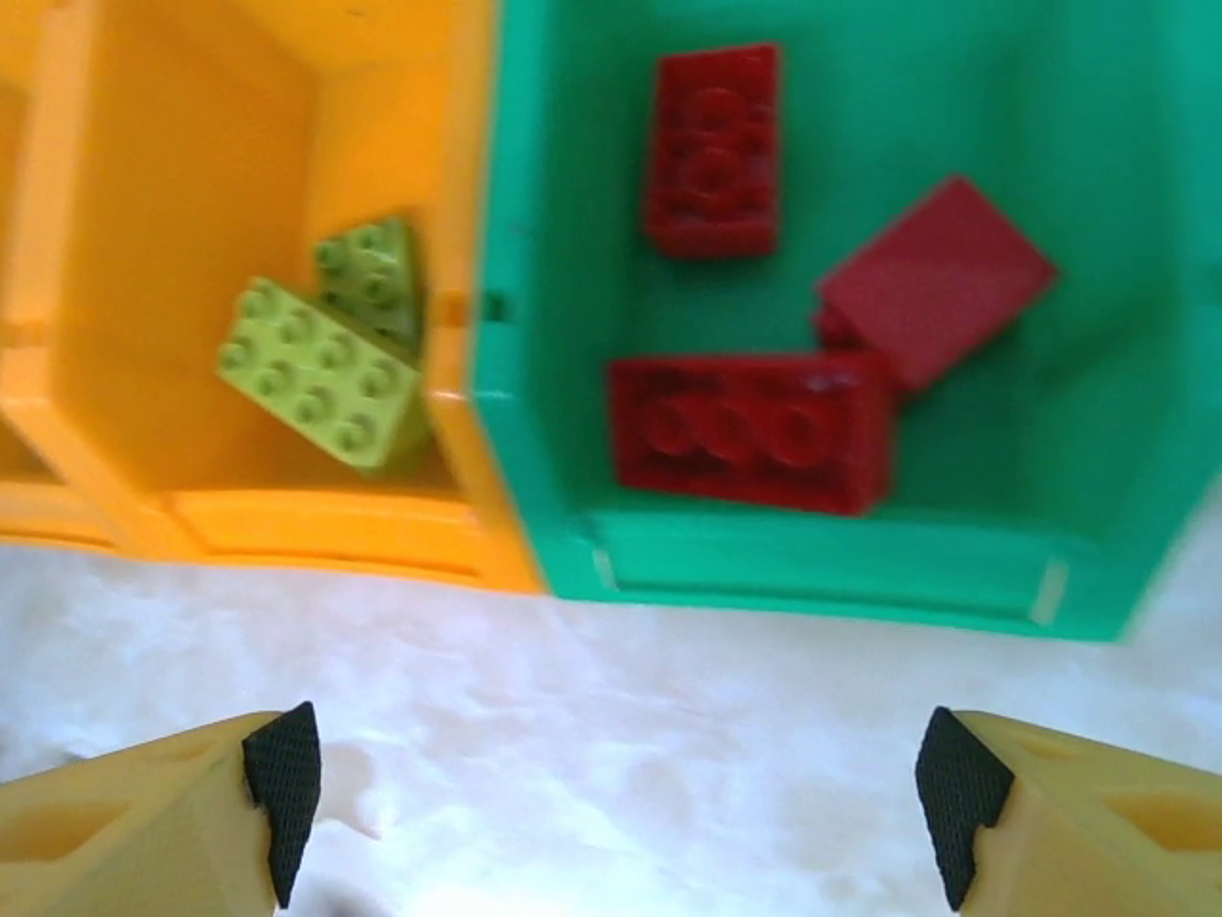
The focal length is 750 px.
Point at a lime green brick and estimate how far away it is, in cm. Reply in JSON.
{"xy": [325, 373], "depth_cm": 19.9}
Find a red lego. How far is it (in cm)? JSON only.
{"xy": [715, 172], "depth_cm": 18.7}
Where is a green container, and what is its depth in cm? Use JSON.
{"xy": [1058, 463], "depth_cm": 15.7}
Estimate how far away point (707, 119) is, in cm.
18.9
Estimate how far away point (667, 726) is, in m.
0.201
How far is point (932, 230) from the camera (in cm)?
16.1
